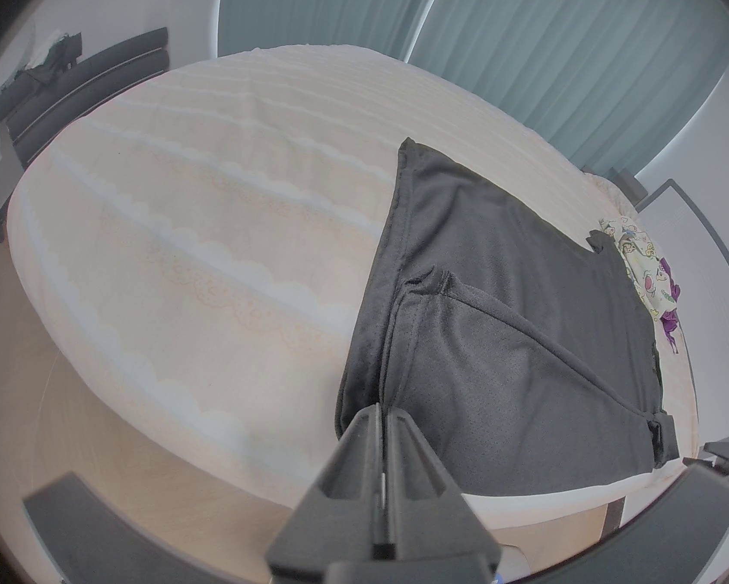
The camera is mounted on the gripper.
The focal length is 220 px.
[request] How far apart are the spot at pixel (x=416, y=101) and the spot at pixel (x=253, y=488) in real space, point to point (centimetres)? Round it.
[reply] 63 centimetres
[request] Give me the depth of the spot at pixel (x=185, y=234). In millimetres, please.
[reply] Roughly 126 millimetres.
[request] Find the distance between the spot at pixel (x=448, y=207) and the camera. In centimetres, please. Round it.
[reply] I'd say 20 centimetres.
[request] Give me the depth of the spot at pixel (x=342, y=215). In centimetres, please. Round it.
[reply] It's about 17 centimetres away.
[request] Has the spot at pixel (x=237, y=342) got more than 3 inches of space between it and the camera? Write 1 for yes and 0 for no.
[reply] 1
